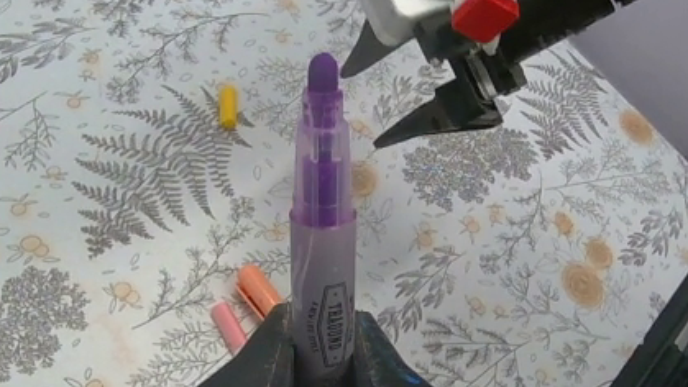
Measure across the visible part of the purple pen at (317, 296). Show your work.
Actual size ≈ 1.0 cm
Opposite edges: (293, 296), (353, 296)
Size in pixels = 353 - 293 = 60 px
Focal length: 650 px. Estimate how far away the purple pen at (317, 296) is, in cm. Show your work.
Distance = focal length * actual size / size in pixels = 650 * 1.0 / 60 = 10.8 cm
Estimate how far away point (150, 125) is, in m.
0.445
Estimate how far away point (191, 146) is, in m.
0.449
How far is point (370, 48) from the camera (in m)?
0.381
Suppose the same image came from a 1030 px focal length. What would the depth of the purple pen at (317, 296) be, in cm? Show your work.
Distance = focal length * actual size / size in pixels = 1030 * 1.0 / 60 = 17.2 cm
